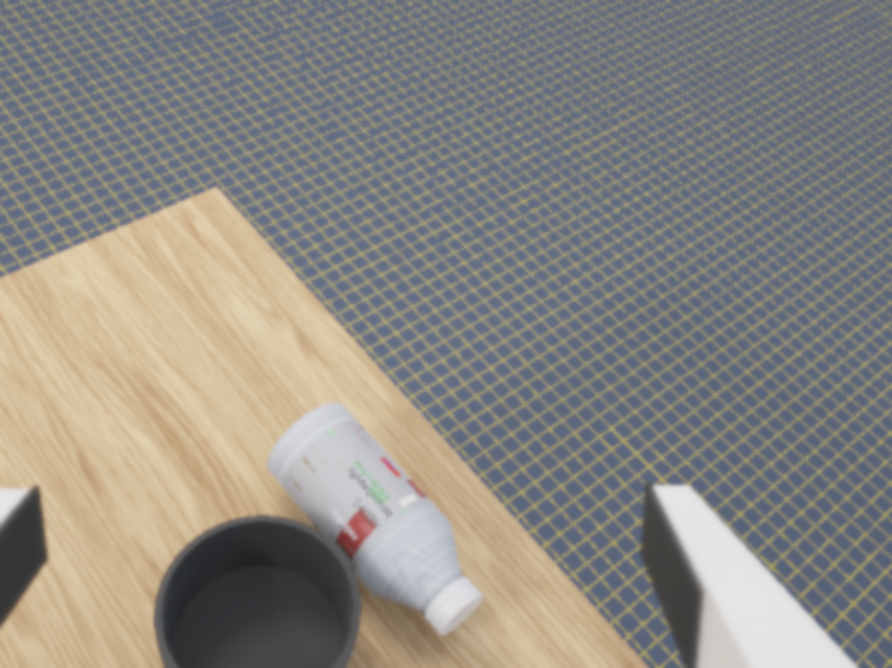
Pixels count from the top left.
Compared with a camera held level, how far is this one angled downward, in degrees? roughly 51°
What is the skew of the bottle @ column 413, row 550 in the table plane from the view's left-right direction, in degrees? roughly 48°
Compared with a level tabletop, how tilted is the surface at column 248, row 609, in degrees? roughly 0°
